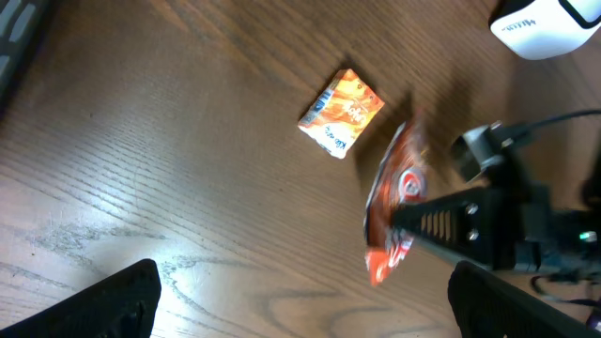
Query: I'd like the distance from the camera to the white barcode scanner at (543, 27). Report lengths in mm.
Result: Looks like 319 millimetres.
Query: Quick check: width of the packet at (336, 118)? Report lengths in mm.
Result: About 71 millimetres.
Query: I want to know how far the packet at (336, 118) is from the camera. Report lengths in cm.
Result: Around 29.3 centimetres.
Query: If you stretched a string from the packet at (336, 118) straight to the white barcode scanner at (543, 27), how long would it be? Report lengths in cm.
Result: About 24.6 centimetres.
